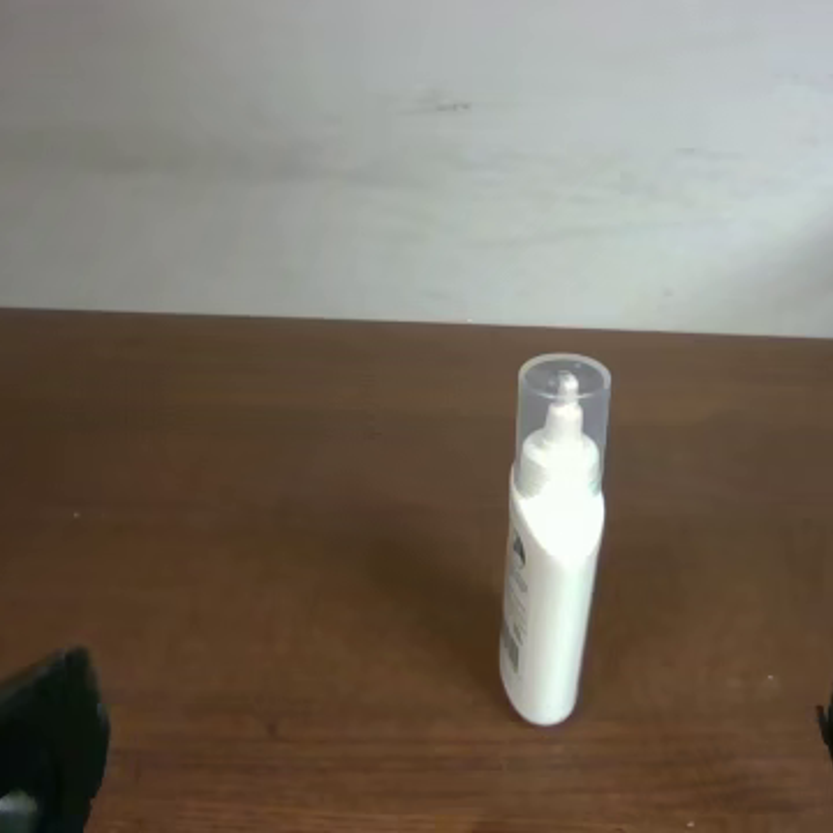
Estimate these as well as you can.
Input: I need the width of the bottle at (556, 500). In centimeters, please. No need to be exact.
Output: 3
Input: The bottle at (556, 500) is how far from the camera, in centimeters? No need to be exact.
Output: 25
